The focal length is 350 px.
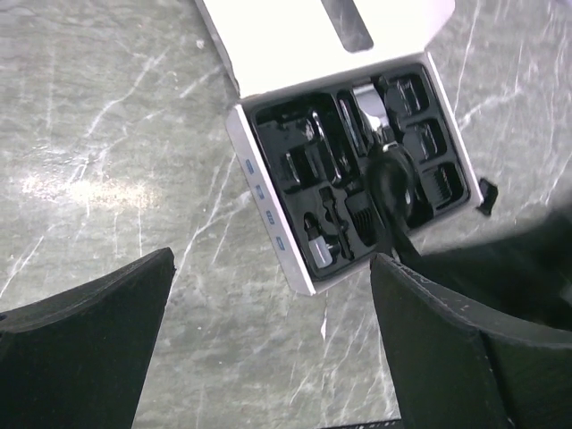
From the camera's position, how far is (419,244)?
1.595 ft

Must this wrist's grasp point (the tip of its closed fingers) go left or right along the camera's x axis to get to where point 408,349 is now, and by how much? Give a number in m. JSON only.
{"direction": "right", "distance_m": 0.043}

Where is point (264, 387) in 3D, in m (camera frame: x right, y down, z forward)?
(-0.022, 0.192, 0.392)

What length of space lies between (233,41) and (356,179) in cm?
19.5

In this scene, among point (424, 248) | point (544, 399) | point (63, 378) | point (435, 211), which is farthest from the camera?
point (424, 248)

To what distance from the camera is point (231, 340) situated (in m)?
0.382

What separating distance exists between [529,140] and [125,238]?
644mm

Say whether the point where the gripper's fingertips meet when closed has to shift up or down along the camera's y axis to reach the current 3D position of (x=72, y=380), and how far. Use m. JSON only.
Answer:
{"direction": "down", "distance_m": 0.020}

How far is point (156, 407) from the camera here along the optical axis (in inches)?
13.79

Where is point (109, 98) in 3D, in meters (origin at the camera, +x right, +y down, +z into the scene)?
(-0.180, -0.121, 0.356)

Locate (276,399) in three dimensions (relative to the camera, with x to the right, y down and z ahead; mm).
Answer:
(-9, 208, 396)

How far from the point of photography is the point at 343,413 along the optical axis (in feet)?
1.392

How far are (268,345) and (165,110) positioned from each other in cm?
28.4

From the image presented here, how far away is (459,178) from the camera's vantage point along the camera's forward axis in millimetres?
450

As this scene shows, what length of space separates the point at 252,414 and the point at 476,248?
0.310 metres

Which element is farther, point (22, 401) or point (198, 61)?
point (198, 61)

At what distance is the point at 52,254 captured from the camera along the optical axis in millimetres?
328

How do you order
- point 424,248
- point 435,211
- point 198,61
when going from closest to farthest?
point 198,61 < point 435,211 < point 424,248

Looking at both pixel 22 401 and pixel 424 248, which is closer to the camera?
pixel 22 401

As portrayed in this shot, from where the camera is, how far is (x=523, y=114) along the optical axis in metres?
0.590

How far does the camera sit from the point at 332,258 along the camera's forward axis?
37.6 centimetres

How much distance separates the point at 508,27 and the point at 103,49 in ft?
2.094

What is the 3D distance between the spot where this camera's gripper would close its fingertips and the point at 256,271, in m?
0.255

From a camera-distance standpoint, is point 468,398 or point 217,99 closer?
point 468,398

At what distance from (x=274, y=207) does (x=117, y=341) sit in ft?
0.845

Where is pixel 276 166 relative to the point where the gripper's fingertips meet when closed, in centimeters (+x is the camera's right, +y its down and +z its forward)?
(-0.3, -7.0, 21.8)

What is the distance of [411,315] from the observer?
0.332 feet
